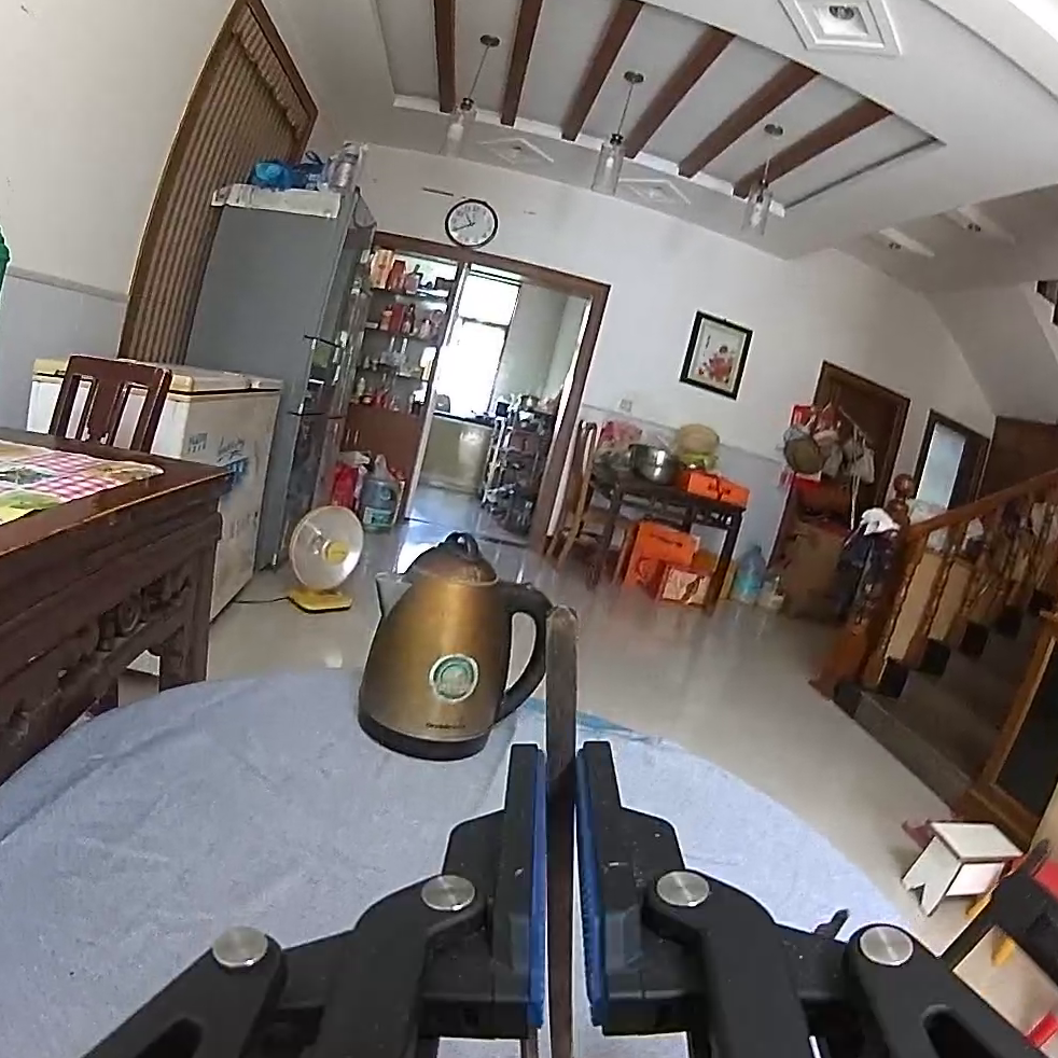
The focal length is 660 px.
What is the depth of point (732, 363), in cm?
467.1
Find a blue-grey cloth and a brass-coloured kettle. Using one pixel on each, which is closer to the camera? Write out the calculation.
Blue-grey cloth: at (193, 812), depth ≈ 48.4 cm
Brass-coloured kettle: at (432, 696), depth ≈ 66.9 cm
Depths: 48.4 < 66.9
Answer: blue-grey cloth
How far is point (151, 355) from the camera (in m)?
2.299
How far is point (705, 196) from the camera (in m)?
3.746
